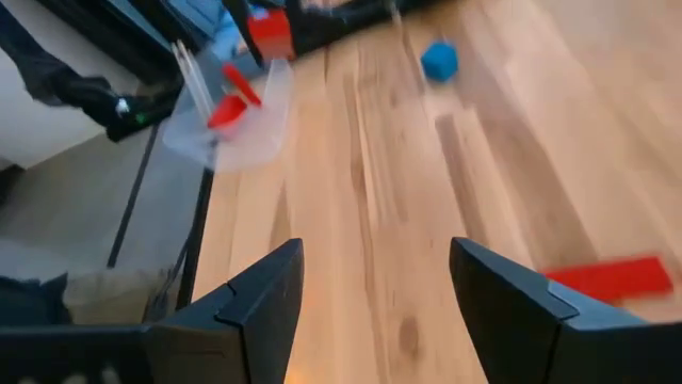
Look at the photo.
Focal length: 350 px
To carry something from the red block at (612, 282) over to the blue block at (439, 63), which direction in the camera image does the arm travel, left or right?
=> Left
In OpenGL-style texture coordinates with v = 0 at the bottom of the image, which has the greater v, the blue block at (439, 63) or the red block at (612, 282)?
=> The blue block
Looking from the camera, where would a wedge on the red block at (612, 282) stop it from drifting sideways into the blue block at (439, 63), right or left?
=> Left
